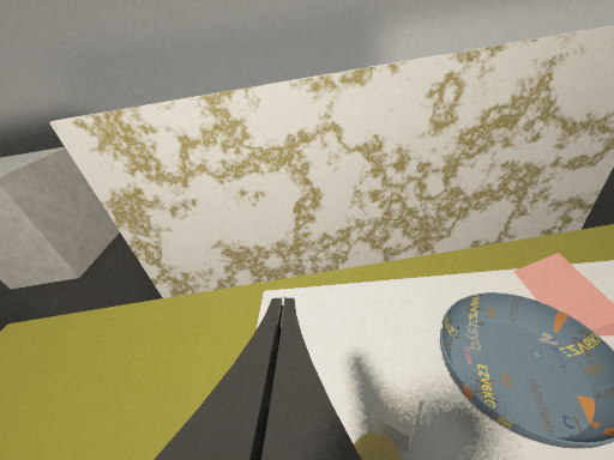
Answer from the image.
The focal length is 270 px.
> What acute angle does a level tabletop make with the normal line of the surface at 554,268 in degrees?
58°.
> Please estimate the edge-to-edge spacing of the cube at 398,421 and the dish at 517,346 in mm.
38 mm.
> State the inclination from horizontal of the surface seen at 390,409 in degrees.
0°.
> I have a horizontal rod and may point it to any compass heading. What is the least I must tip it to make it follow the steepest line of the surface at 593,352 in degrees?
70°.
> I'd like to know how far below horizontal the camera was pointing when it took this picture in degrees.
34°.
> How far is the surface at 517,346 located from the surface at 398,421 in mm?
158 mm.
